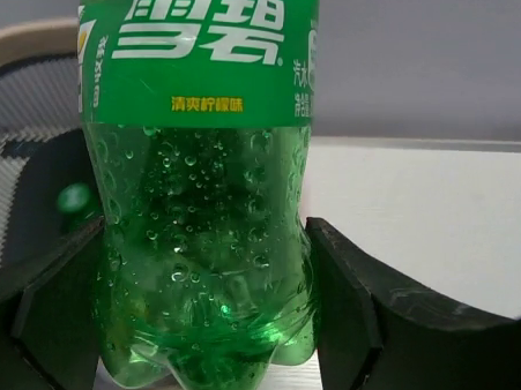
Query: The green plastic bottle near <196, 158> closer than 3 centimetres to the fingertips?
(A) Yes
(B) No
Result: (B)
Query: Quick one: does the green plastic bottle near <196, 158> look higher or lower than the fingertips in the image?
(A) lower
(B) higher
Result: (B)
